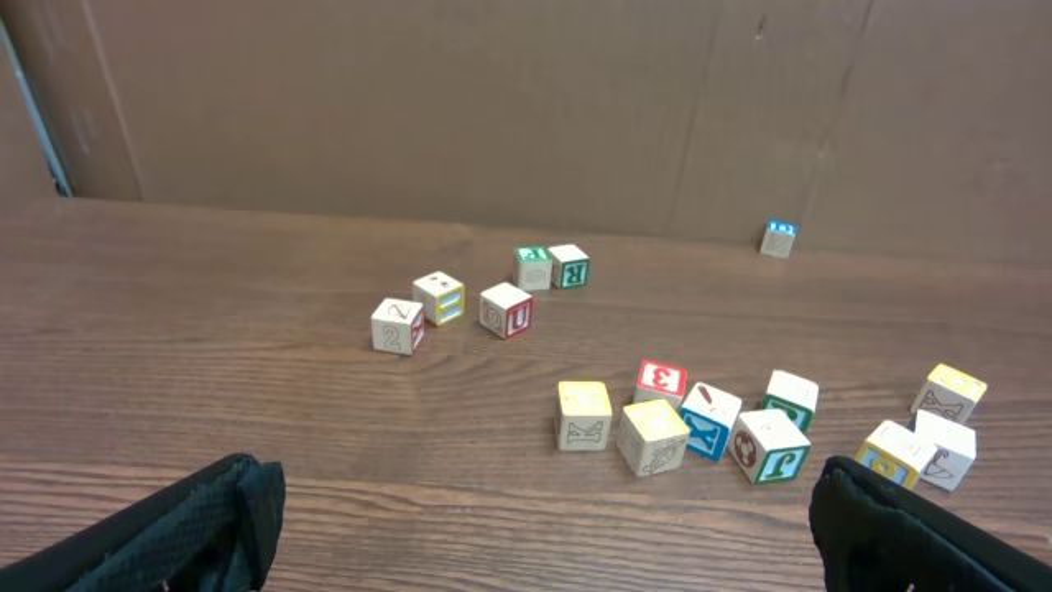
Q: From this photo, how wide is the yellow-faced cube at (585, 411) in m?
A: 0.030 meters
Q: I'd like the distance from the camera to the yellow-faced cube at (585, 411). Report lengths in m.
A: 0.314 meters
